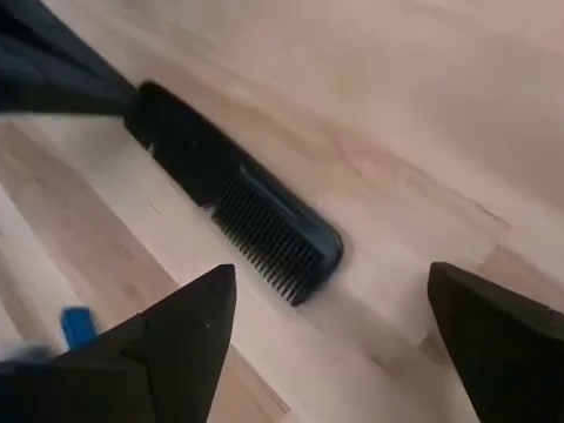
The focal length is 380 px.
> Which object lies further away from the lens, the point at [324, 383] or the point at [203, 293]?
the point at [324, 383]
> what is distance between the point at [529, 213] and the point at [24, 259]
I need it in centimetres.
approximately 23.3 centimeters
> How far away from the viewer does the point at [54, 199] sit? I need it in centimetres.
approximately 20.2 centimeters
> Please report the distance between the lens and the point at [24, 259]. I need it in centimetres.
approximately 20.9 centimeters
